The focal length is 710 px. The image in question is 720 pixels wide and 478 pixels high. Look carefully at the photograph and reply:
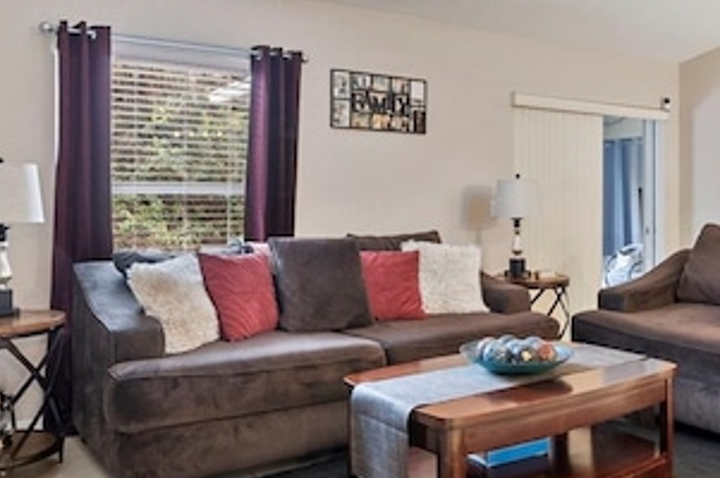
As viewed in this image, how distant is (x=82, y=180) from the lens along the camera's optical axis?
138 inches

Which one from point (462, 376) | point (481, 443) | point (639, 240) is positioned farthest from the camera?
point (639, 240)

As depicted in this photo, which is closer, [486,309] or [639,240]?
[486,309]

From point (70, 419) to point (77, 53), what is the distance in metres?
1.72

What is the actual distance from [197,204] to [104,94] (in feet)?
2.49

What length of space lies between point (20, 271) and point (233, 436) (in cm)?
143

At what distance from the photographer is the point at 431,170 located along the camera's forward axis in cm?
468

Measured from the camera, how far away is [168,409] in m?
2.68

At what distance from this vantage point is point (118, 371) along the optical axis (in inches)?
106

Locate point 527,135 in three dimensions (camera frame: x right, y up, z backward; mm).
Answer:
(1239, 767, -5114)

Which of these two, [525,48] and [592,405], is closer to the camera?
[592,405]

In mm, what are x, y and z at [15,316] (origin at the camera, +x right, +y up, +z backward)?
(-1413, -315, -3093)

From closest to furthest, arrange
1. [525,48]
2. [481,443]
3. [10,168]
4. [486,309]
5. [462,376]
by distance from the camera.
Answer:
[481,443]
[462,376]
[10,168]
[486,309]
[525,48]

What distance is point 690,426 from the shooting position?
11.1 feet

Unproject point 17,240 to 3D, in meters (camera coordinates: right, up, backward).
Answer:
(-1.58, 0.00, -3.48)

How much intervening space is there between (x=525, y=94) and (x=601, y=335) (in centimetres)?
201

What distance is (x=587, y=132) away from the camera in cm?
542

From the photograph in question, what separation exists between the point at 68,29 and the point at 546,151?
330 cm

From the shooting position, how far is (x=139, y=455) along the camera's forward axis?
2.67m

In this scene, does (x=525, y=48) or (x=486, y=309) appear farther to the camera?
(x=525, y=48)

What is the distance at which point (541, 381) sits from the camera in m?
2.45

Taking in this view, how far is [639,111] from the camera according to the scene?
561 cm

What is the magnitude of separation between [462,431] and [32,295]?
2.35m
